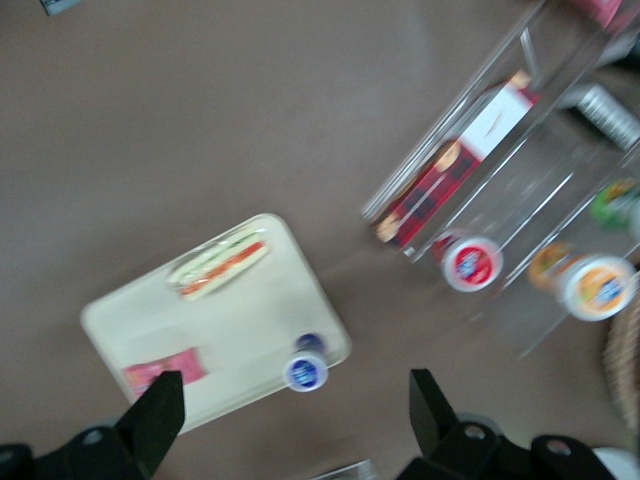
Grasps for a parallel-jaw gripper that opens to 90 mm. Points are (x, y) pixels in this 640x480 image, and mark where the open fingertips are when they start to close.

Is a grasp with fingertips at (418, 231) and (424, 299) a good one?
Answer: No

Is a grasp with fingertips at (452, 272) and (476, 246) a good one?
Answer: No

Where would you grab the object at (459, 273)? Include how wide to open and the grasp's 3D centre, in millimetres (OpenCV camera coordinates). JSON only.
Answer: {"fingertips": [[440, 286], [488, 231]], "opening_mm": 80, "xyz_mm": [157, 21, 431]}

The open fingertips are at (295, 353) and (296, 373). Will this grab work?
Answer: No

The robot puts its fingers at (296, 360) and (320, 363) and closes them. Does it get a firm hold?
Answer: No

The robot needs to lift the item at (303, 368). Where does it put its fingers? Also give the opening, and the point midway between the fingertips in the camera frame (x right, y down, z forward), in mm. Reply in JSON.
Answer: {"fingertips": [[282, 355], [334, 368]], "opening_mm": 79, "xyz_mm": [-23, 179, 568]}

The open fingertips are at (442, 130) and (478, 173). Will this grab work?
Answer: Yes

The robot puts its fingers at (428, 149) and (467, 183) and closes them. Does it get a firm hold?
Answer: Yes

